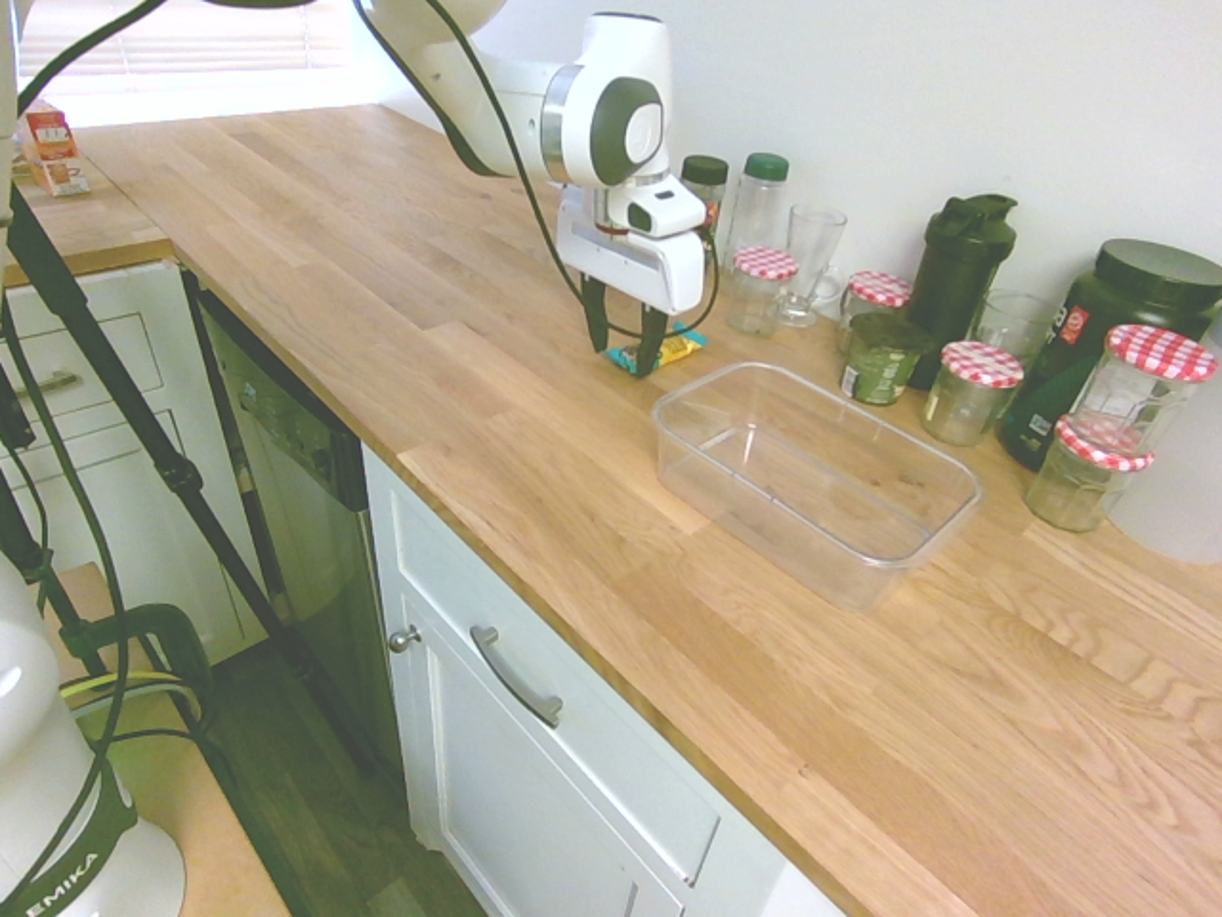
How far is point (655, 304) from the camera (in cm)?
75.7
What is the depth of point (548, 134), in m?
0.610
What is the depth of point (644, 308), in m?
0.783
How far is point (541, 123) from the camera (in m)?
0.608
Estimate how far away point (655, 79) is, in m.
0.658
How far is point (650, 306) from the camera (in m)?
0.775
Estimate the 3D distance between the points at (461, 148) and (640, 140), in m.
0.157
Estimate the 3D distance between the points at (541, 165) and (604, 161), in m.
0.058
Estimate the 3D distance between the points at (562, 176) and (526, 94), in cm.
6.8
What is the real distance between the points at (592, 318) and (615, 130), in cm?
28.2
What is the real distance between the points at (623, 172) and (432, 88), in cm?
16.2
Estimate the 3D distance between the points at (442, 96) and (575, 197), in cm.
23.5
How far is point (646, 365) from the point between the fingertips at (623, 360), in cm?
5.4
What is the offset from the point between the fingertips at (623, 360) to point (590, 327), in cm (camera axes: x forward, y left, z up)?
0.8, 3.7, 3.9
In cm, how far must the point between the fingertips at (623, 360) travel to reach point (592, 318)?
5.9
